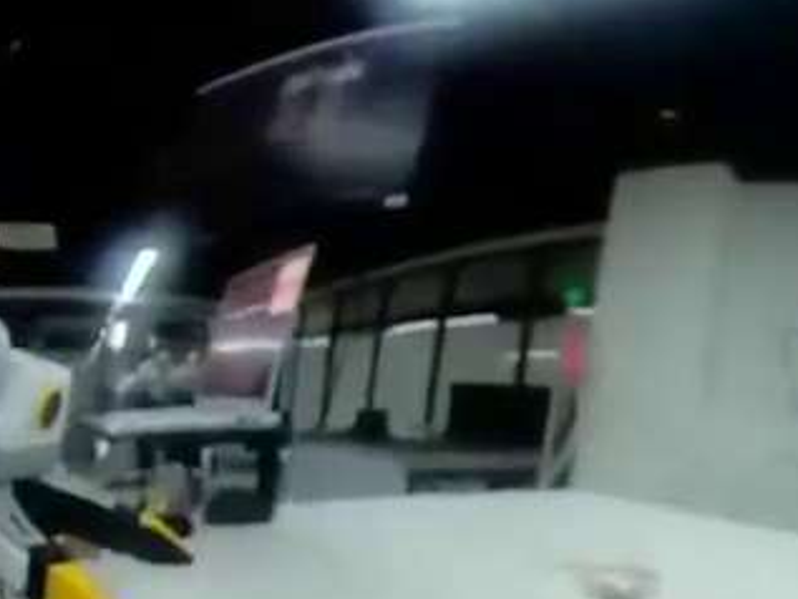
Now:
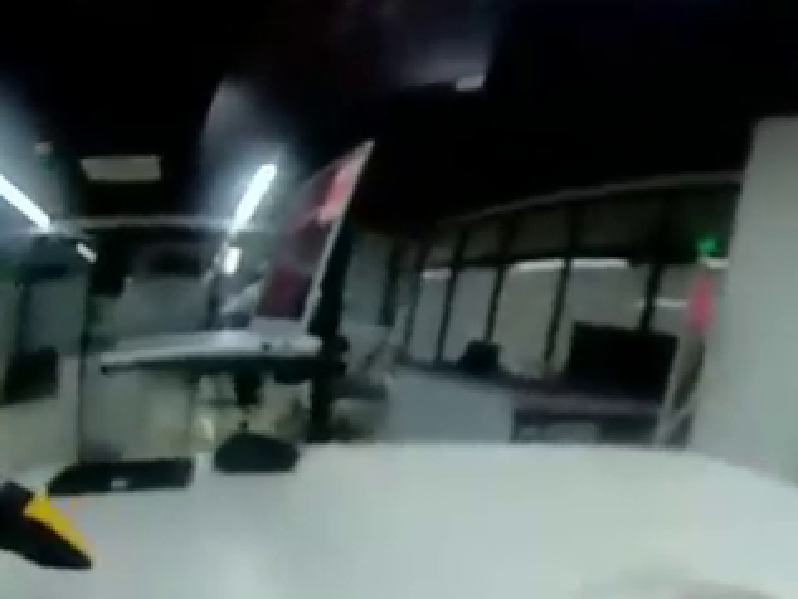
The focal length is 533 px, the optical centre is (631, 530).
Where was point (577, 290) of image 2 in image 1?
[452, 349]
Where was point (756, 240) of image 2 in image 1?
[621, 287]
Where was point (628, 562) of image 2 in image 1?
[543, 563]
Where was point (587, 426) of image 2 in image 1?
[475, 481]
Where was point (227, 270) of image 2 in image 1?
[115, 345]
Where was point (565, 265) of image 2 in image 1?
[439, 325]
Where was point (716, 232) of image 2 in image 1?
[582, 283]
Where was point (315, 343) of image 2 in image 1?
[277, 417]
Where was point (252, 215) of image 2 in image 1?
[139, 287]
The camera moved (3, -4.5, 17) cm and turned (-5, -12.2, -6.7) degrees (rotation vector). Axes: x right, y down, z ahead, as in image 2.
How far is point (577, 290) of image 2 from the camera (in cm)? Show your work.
Match in image 1: (452, 349)
Lens distortion: too large to triangulate
Depth ≈ 386.5 cm
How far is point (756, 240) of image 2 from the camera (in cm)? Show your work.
Match in image 1: (621, 287)
Lens distortion: too large to triangulate
Depth ≈ 247.6 cm
